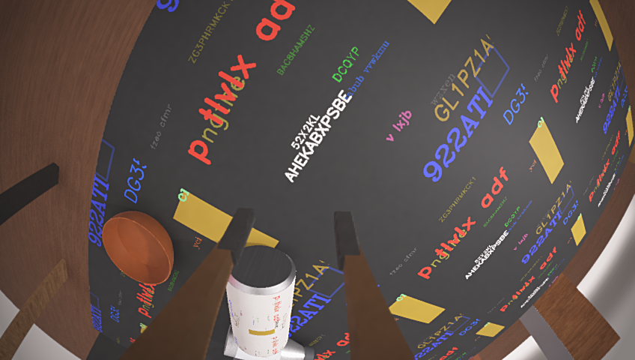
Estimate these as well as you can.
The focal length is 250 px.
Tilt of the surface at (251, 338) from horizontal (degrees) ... 12 deg
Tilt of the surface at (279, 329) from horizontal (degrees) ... 41 deg
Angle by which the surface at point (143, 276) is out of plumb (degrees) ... 9 deg
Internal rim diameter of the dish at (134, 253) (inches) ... 3.5 in
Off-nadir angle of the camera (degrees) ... 23 deg
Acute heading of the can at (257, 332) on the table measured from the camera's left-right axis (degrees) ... 82 deg
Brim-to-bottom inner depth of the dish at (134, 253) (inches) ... 0.9 in
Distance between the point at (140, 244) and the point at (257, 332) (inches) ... 6.5 in
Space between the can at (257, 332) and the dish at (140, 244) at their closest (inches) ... 2.5 in
